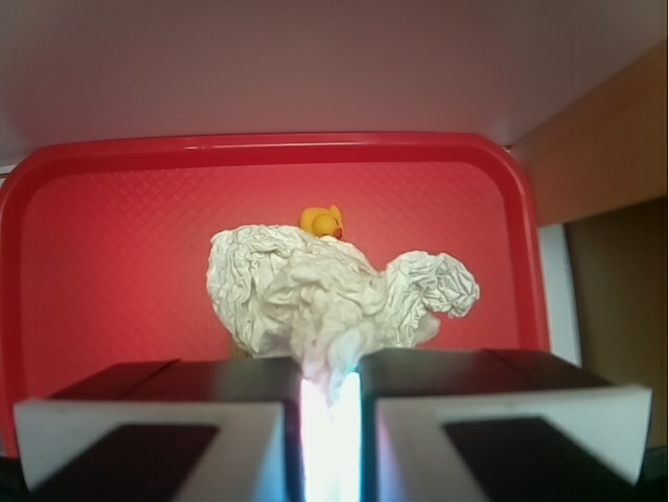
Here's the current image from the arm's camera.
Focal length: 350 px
Question: I need to know: is point (25, 282) over 38cm from the camera? (yes/no)
Answer: No

Question: Estimate the distance between the camera and point (210, 200). Tell me briefly.
Answer: About 27.2cm.

Question: What distance separates point (202, 272) from the camera? Answer in a sentence.
Answer: It's 26.4cm away.

Question: Depth reading at the red tray at (106, 220)? Answer in a sentence.
Answer: Its depth is about 26.3cm.

Question: How far away from the viewer does point (320, 226) sit? Tell me briefly.
Answer: Approximately 25.8cm.

Question: Report the depth value at point (45, 337). Tell me briefly.
Answer: Looks like 25.2cm.

